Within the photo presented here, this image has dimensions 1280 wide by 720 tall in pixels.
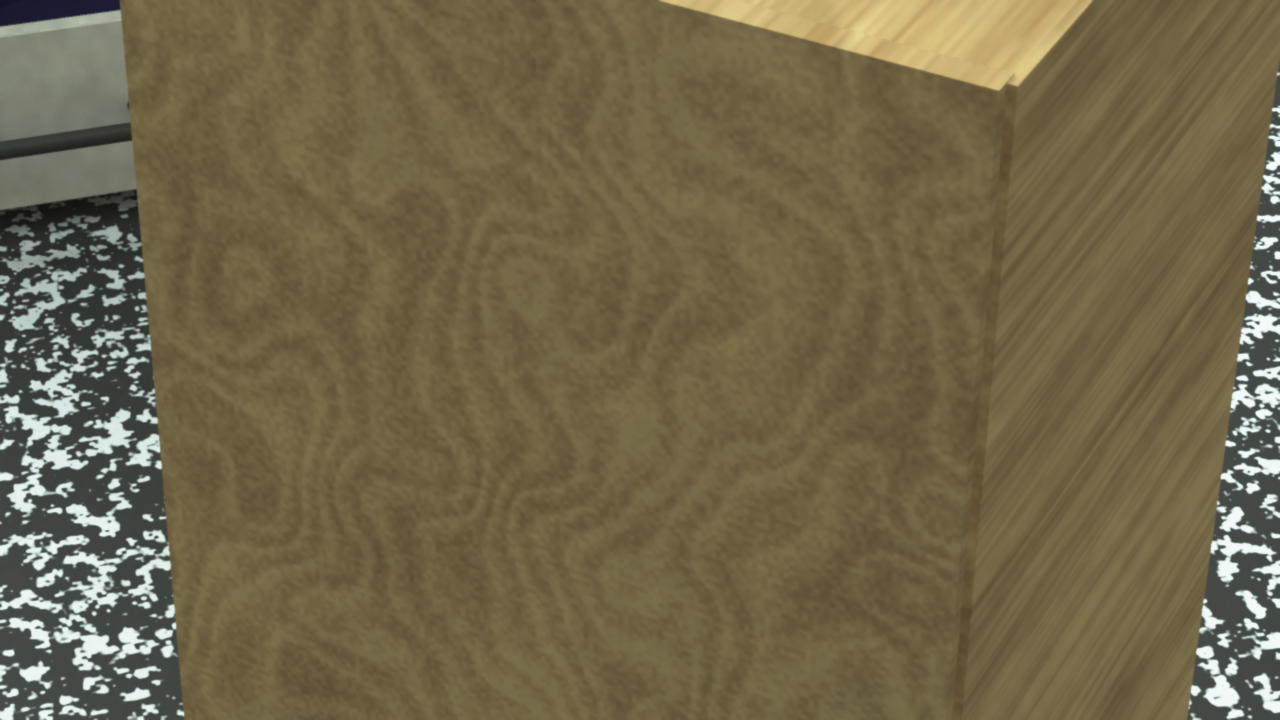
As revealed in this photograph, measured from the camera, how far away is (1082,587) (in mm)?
1199

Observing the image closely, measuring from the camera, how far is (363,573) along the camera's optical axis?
119.8cm

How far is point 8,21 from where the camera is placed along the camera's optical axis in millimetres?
2159

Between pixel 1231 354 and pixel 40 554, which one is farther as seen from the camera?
pixel 40 554

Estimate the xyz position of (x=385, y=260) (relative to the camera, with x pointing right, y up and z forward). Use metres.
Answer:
(-0.086, 0.034, 1.112)

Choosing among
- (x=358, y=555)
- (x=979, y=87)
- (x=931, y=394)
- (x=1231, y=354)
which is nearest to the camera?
(x=979, y=87)

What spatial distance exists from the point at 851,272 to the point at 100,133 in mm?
994

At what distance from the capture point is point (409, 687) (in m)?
1.22

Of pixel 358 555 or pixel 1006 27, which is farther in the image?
pixel 358 555

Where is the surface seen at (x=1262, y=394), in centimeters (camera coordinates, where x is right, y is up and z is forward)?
(35.3, -2.0, 186.7)

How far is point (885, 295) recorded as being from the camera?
1017 mm

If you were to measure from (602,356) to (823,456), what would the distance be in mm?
82

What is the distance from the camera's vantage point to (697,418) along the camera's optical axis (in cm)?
108.1

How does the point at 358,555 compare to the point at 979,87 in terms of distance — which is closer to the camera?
the point at 979,87

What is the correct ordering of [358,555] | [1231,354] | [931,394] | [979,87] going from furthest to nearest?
1. [1231,354]
2. [358,555]
3. [931,394]
4. [979,87]

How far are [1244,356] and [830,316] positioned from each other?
35.94 inches

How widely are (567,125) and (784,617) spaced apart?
188mm

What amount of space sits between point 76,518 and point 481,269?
0.72 metres

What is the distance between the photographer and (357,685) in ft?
4.04

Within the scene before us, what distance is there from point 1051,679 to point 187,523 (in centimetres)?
32.5

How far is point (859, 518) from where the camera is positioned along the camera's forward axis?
1.07 m

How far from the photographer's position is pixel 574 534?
113.6 cm

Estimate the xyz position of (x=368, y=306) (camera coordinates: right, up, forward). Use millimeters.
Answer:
(-93, 18, 1127)
